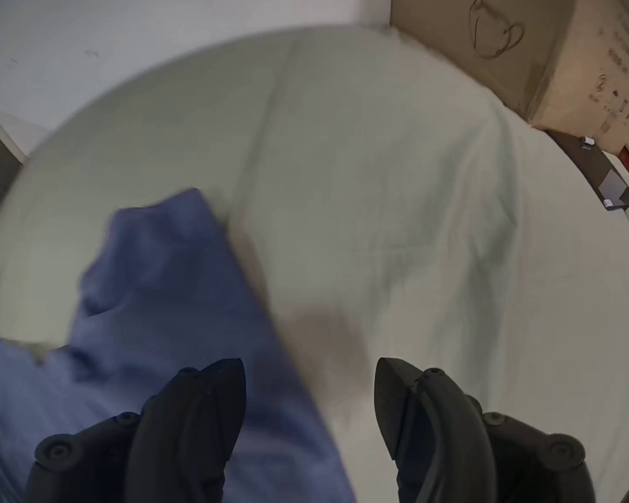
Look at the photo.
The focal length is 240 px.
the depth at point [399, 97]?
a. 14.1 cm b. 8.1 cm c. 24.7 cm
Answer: c
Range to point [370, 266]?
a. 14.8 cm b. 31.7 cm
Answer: a
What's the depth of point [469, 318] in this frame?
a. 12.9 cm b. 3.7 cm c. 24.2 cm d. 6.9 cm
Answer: a
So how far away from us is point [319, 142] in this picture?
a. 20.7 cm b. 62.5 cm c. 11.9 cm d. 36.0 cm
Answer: a
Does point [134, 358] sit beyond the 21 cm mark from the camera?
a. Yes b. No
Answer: b
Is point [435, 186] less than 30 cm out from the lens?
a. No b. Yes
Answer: b
